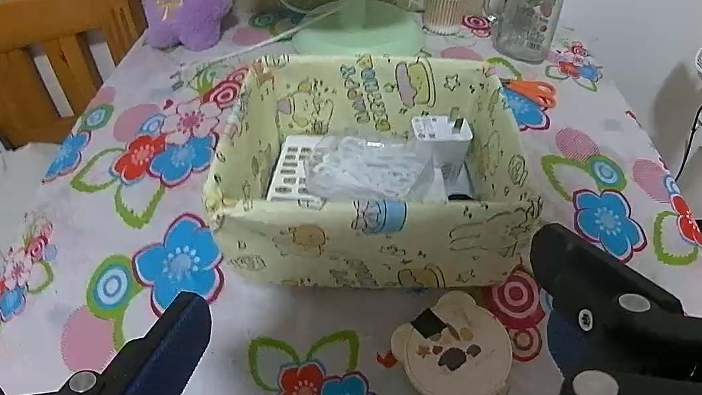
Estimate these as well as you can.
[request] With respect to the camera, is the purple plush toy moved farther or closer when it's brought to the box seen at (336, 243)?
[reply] closer
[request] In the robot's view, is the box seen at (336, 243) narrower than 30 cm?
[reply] yep
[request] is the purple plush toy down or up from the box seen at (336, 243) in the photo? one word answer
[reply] up
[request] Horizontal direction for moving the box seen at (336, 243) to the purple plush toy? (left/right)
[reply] left
